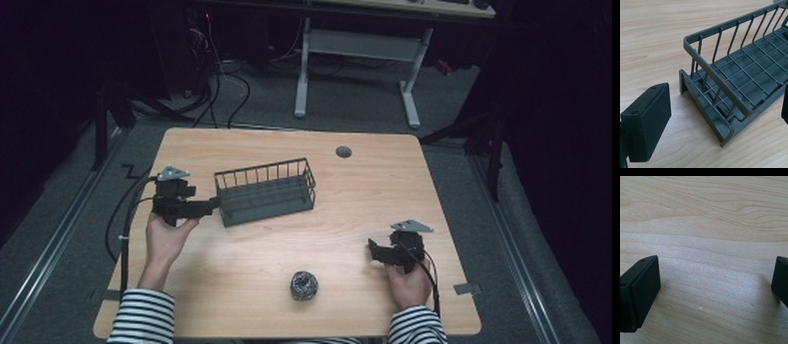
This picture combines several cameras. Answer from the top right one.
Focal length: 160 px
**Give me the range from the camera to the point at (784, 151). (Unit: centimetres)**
20.7 centimeters

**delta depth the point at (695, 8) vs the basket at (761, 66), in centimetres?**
7.9 centimeters

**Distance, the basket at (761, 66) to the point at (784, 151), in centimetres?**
13.8 centimeters

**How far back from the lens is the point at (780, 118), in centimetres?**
23.3 centimeters

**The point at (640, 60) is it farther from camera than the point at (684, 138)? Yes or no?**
Yes

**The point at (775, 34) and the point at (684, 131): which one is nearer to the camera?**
The point at (684, 131)

